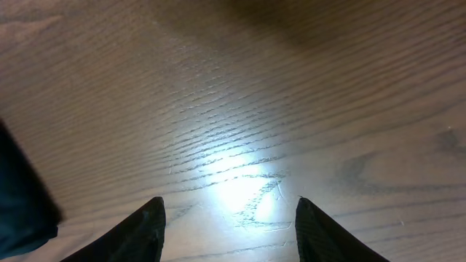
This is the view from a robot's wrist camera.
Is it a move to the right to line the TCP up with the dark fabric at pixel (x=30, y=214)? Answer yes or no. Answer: No
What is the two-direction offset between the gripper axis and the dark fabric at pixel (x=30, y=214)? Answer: 7.5 inches to the left / 3.7 inches down
